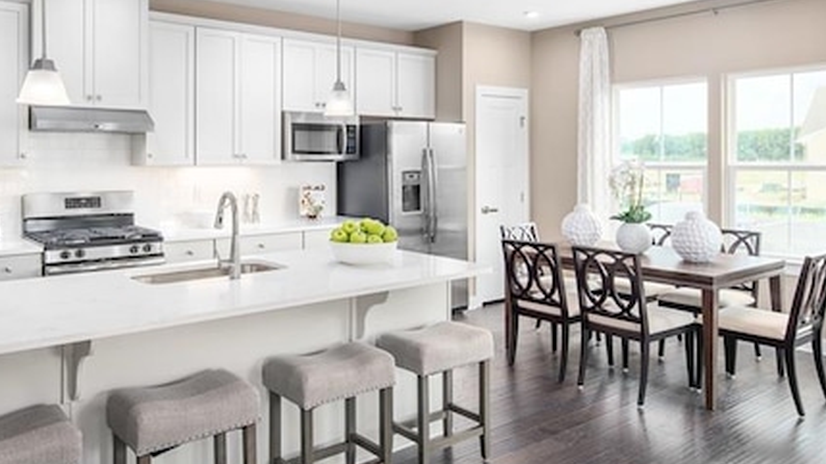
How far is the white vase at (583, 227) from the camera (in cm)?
485.9
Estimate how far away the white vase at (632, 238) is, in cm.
469.9
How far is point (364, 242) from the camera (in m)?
3.326
